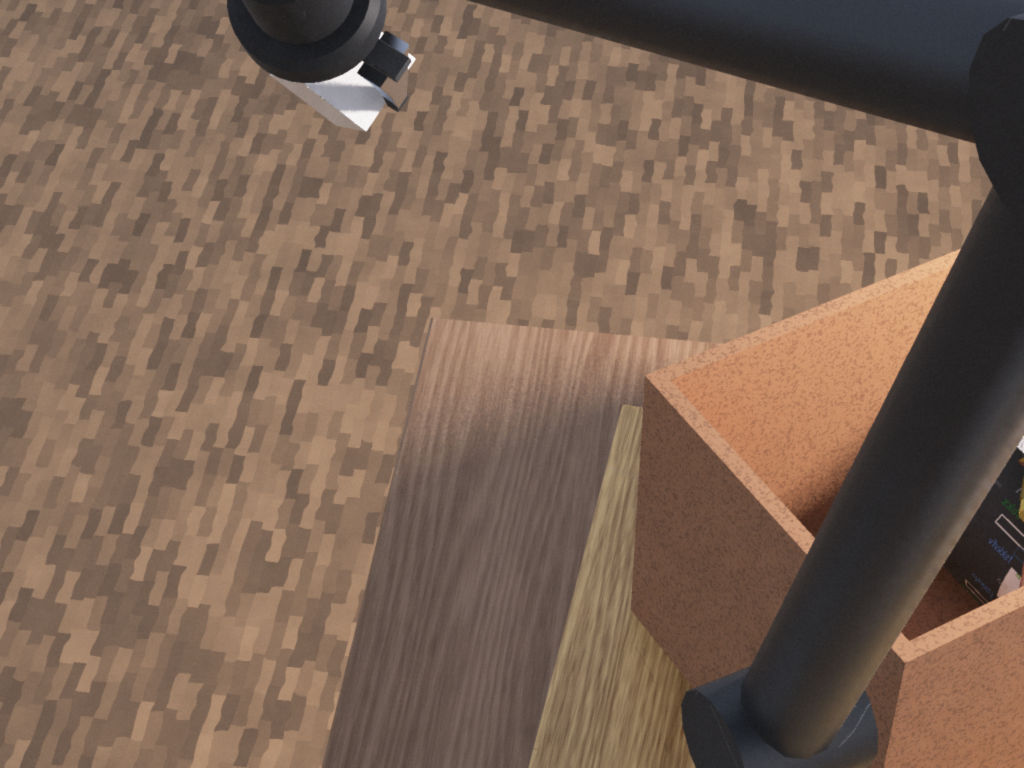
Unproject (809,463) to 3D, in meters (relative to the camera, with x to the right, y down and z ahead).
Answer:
(0.155, 0.042, 1.083)

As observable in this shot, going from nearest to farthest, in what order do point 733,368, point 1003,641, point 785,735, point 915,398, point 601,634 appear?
point 915,398 → point 785,735 → point 1003,641 → point 733,368 → point 601,634

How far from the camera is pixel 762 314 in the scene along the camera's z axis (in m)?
2.275

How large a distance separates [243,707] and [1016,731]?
1.054m

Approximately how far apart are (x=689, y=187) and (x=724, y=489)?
1.522 m

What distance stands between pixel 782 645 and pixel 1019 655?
0.687ft

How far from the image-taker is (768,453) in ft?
3.471

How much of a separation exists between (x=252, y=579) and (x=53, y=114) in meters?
0.818

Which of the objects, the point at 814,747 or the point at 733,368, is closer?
the point at 814,747

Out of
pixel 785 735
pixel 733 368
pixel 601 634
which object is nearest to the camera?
pixel 785 735

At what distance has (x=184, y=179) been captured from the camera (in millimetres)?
2450

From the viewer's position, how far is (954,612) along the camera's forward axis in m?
1.092

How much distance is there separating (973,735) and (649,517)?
19.6 centimetres

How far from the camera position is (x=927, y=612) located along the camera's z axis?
109.2 cm

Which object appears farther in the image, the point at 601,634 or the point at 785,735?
the point at 601,634

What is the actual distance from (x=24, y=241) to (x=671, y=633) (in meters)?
1.482

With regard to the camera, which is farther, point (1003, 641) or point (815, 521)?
point (815, 521)

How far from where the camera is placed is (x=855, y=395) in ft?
3.497

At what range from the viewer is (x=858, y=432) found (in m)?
1.089

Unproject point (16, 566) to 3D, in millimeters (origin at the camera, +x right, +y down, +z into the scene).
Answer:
(-480, 177, 2006)

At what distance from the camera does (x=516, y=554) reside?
1.127m

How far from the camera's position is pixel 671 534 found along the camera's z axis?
1.017 meters

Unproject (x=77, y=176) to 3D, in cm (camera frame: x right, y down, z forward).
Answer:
(-51.4, -24.6, 245.4)
